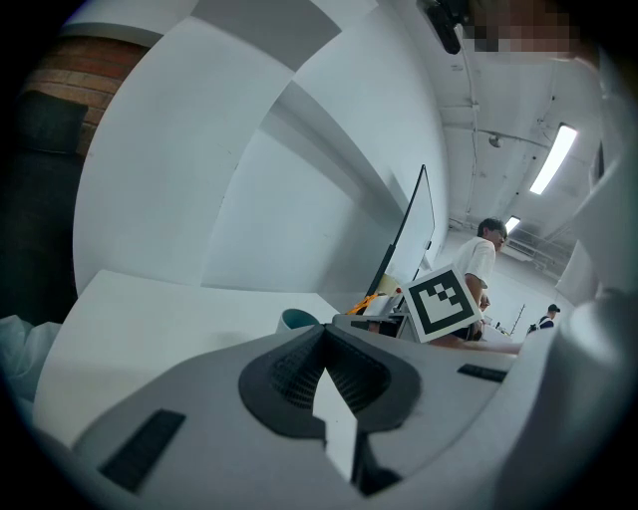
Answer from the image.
The distance from the camera to the surface at (212, 269) is 21 in.
Given the surface at (351, 120) and the surface at (383, 226), the farther one from the lens is the surface at (383, 226).
Of the surface at (367, 257) and the surface at (296, 242), the lower depth value goes to the surface at (296, 242).
The surface at (398, 135) appears at a camera distance of 30 in.
The surface at (393, 282) appears at a camera distance of 31 in.
The direct distance between the surface at (351, 120) and the surface at (212, 269) works out to 34 in.
